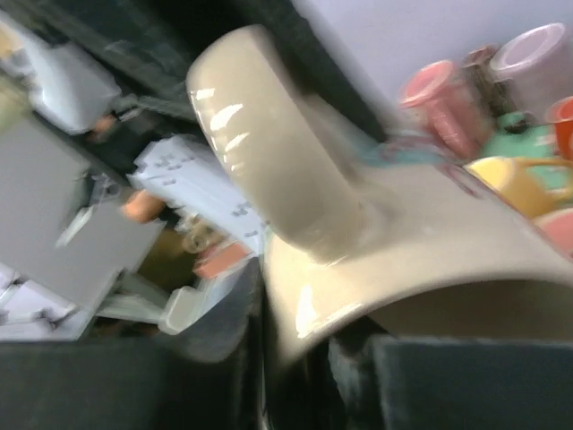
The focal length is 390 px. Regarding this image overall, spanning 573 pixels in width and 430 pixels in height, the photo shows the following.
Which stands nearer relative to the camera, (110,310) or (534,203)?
(534,203)

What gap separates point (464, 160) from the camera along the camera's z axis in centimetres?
51.7

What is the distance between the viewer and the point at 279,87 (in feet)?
0.253

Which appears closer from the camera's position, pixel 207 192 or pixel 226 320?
pixel 226 320

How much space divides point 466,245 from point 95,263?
2639 mm

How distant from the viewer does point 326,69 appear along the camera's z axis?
99 mm

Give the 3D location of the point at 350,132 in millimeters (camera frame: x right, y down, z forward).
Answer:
(17, -22, 103)

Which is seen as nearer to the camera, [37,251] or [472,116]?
[472,116]

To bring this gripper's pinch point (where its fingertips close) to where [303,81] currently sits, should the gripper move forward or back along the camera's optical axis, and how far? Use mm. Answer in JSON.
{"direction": "back", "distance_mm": 48}

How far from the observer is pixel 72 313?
8.310ft

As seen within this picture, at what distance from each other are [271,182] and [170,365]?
44 mm

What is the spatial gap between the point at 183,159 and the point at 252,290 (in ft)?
1.196

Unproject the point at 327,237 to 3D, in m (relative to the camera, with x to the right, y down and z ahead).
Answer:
(0.009, 0.005, 0.084)

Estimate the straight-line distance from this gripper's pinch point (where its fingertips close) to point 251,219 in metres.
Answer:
0.289

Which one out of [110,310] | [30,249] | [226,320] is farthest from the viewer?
[110,310]

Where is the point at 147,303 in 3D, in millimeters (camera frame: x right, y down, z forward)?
(-904, 573, 2516)

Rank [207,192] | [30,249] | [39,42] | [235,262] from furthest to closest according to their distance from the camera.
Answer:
[30,249]
[235,262]
[207,192]
[39,42]

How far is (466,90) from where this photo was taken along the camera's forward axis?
1.682 feet

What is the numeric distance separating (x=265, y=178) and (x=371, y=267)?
0.029m

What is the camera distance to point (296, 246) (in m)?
0.089

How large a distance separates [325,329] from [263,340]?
0.076 ft

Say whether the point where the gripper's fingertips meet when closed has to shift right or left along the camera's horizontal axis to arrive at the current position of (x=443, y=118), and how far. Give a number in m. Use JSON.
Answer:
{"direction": "right", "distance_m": 0.204}

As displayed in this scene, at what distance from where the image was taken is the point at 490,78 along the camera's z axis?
51.8cm

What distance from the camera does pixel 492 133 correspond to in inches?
21.07

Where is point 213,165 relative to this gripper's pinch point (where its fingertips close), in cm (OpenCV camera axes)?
(-8.5, -7.7, 29.5)

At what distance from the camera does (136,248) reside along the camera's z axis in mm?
2559

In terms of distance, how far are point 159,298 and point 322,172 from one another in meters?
2.667
